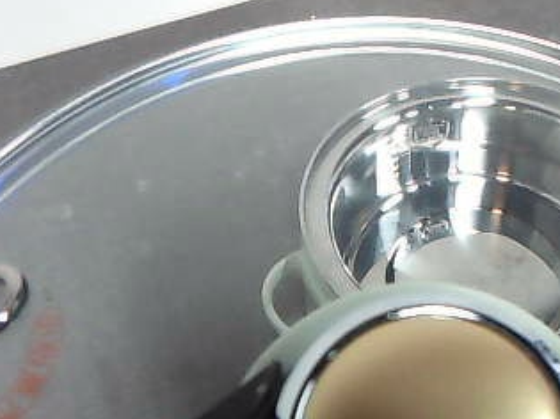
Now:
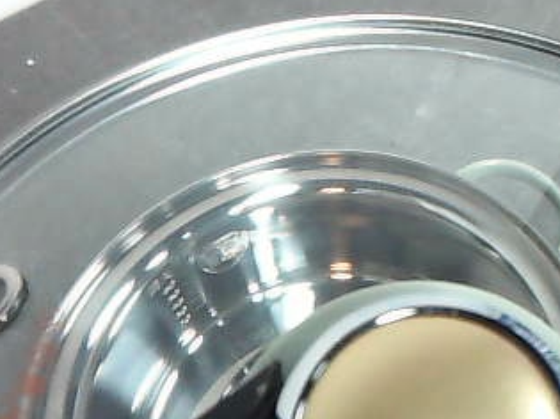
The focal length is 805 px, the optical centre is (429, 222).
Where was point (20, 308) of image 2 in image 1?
moved
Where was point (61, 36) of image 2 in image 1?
[336, 4]
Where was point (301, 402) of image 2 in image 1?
moved
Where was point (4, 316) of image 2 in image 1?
moved
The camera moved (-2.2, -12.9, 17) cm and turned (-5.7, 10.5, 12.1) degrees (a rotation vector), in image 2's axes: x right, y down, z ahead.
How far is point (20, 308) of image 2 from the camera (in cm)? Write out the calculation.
Same point in image 1: it moved, so can't triangulate
Depth by eye ≈ 18.7 cm
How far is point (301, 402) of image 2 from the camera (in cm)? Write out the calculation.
Same point in image 1: it moved, so can't triangulate
Depth by eye ≈ 10.8 cm
